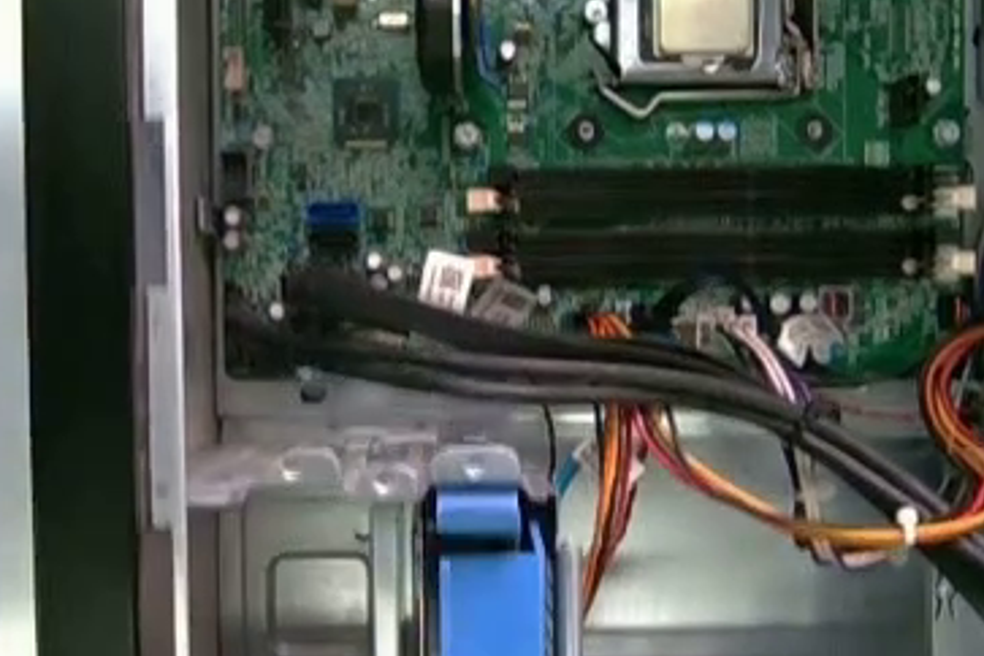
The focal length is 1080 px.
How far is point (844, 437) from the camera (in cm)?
28.7
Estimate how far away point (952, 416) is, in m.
0.314
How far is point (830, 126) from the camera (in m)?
0.350
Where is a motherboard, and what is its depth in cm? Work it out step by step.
Location: (597, 9)
Opposite edges: (218, 54), (966, 54)
Size in pixels = 966 - 218 = 748 px
Real size ≈ 24.5 cm
Depth = focal length · real size / size in pixels = 1080 · 24.5 / 748 = 35.4 cm
